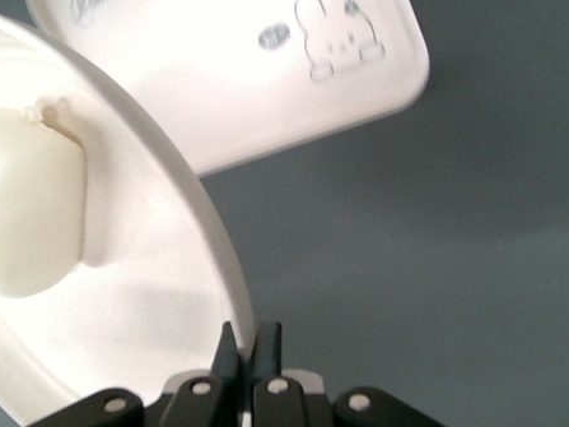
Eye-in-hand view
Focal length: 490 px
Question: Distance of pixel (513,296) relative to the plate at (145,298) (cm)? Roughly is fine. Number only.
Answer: 32

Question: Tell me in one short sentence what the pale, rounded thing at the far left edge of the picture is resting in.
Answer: It is resting in a round white dish.

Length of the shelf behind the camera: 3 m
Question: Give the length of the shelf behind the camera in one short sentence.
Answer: The shelf behind the camera is 3 m long.

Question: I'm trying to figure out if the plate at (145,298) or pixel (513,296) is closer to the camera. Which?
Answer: plate at (145,298)

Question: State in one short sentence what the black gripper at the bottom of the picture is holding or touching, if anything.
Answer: The gripper appears to be at the rim of the round white dish.

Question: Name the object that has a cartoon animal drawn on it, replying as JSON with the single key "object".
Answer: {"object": "tray"}

